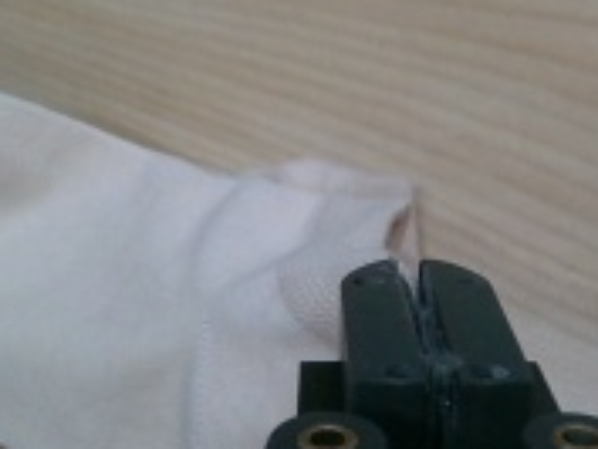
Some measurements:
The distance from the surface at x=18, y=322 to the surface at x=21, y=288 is 10 mm.
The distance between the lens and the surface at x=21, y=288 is 186 mm.
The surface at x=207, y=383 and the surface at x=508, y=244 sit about 71 mm from each other.
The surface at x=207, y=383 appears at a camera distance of 146 mm.
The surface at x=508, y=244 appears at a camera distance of 160 mm.
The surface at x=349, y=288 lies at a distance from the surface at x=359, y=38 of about 130 mm.
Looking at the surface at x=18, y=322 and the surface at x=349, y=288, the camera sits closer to the surface at x=349, y=288.
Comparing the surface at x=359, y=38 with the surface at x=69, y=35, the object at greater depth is the surface at x=69, y=35.
